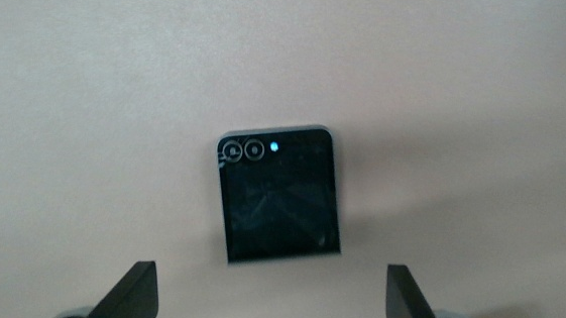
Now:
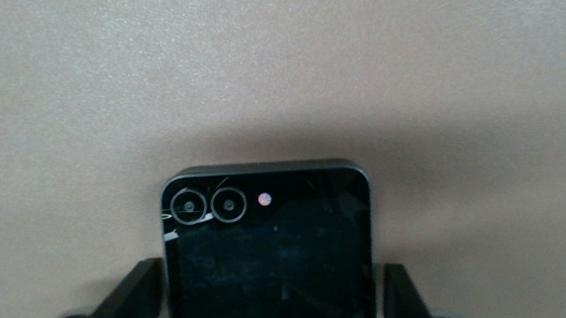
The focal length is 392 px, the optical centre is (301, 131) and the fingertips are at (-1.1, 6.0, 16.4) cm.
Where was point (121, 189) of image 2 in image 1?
[190, 145]
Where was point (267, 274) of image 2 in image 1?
[275, 188]
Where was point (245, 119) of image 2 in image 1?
[261, 103]
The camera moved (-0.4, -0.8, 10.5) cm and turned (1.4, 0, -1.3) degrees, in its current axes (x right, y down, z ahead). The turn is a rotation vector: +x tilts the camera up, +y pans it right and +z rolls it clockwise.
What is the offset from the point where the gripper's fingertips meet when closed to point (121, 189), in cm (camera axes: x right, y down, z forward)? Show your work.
In image 1: (190, 145)
Lens distortion: small
Without the rotation = (190, 145) rotated by (-1.4, 0, 1.3) degrees = (189, 152)
Disparity in x = 189 − 121 = 68 px
Pixels from centre = 189 − 301 = -112 px
Depth = (focal length × move right − pixels from centre × move ahead) ÷ disparity = (392 × (-0.4) − (-112) × 10.5) ÷ 68 = (-156.8 − (-1176)) ÷ 68 = 1019.2 ÷ 68 = 15.0 cm
Right of the camera = (x − centre x) × depth ÷ focal length = (121 − 301) × 15.0 ÷ 392 = -6.9 cm
Down from the camera = (y − centre y) × depth ÷ focal length = (189 − 131) × 15.0 ÷ 392 = 2.2 cm
From the fingertips = (right, down, depth) − fingertips = (-6.9, 2.2, 15.0) − (-1.1, 6.0, 16.4) = (-5.8, -3.8, -1.4) cm
Between the fingers? no
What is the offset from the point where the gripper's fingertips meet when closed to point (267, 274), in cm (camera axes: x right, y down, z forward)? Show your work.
In image 1: (275, 188)
Lens distortion: small
Without the rotation = (275, 188) rotated by (-1.4, 0, 1.3) degrees = (273, 197)
Disparity in y = 197 − 274 = -77 px
Pixels from centre = 197 − 131 = 66 px
Depth = (focal length × move down − pixels from centre × move ahead) ÷ disparity = (392 × (-0.8) − 66 × 10.5) ÷ (-77) = (-313.6 − 693) ÷ (-77) = -1006.6 ÷ (-77) = 13.1 cm
Right of the camera = (x − centre x) × depth ÷ focal length = (267 − 301) × 13.1 ÷ 392 = -1.1 cm
Down from the camera = (y − centre y) × depth ÷ focal length = (274 − 131) × 13.1 ÷ 392 = 4.8 cm
From the fingertips = (right, down, depth) − fingertips = (-1.1, 4.8, 13.1) − (-1.1, 6.0, 16.4) = (0.0, -1.2, -3.3) cm
Between the fingers? maybe
